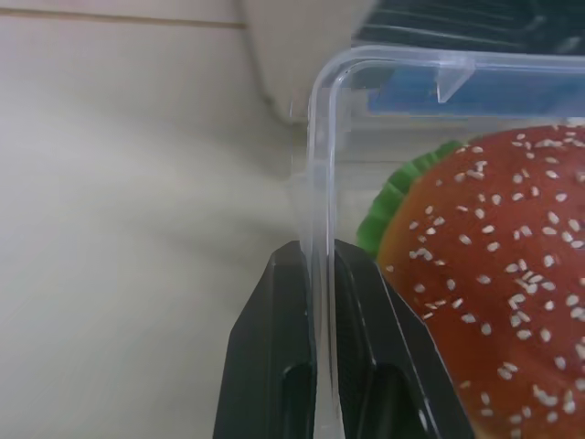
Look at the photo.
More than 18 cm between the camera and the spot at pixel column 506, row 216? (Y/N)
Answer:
N
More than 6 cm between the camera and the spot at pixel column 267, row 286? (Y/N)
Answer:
Y
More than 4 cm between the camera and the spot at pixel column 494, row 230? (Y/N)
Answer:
Y
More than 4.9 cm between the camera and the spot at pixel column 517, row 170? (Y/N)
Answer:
Y
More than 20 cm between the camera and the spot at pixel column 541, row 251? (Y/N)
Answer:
N
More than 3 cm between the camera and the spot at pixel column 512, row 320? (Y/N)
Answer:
Y
